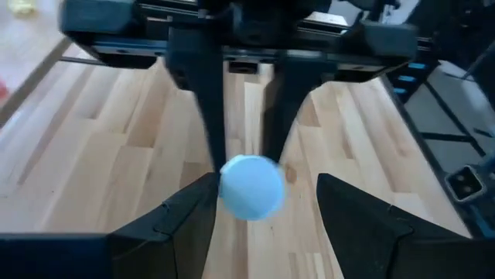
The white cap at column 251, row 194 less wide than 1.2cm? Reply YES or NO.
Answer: NO.
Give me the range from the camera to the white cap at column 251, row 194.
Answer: Its depth is about 4.0in.
